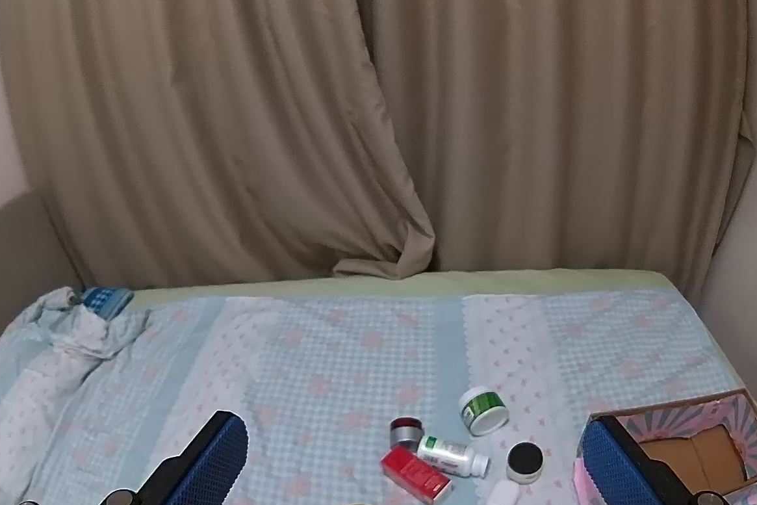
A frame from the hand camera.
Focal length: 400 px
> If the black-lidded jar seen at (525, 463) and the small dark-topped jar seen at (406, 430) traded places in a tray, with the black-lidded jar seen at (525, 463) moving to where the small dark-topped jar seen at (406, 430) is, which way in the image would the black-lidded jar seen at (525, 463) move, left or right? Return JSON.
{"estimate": "left"}
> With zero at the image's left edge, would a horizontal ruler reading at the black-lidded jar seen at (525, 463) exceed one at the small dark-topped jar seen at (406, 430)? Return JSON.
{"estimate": "yes"}
